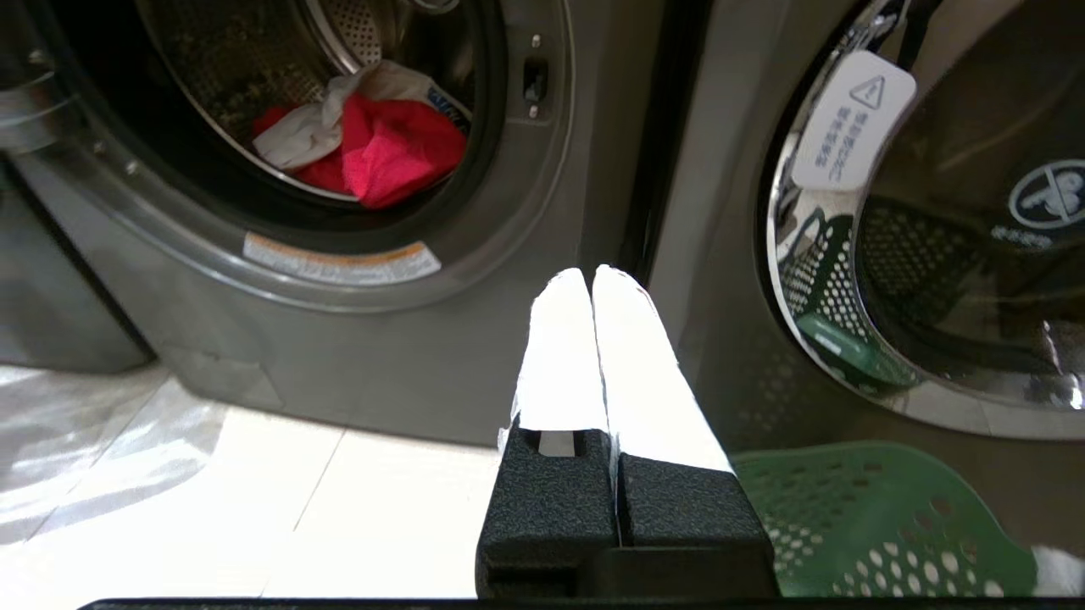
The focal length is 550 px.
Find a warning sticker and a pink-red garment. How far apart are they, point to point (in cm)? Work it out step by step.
Warning sticker: pixel (868, 91), depth ≈ 36.0 cm
Pink-red garment: pixel (401, 149), depth ≈ 62.0 cm
Difference in the image plane ≈ 37.8 cm
Depth difference = 62.0 − 36.0 = 26.0 cm
Total distance = √(difference in the image plane² + depth difference²) = √(37.8² + 26.0²) = 45.9 cm
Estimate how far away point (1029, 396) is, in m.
0.507
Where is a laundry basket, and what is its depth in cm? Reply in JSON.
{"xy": [883, 528], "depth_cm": 59.6}
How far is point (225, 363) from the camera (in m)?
0.794
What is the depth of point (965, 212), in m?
0.409
